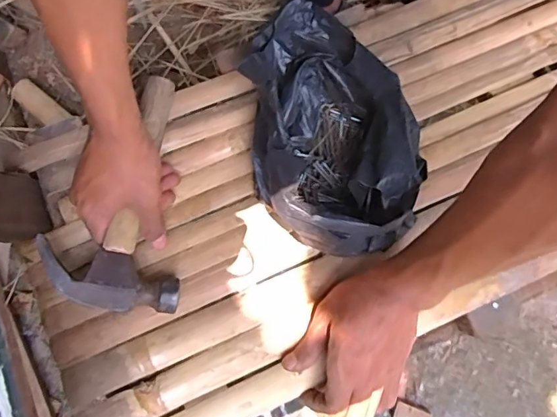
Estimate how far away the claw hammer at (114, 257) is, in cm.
44.7
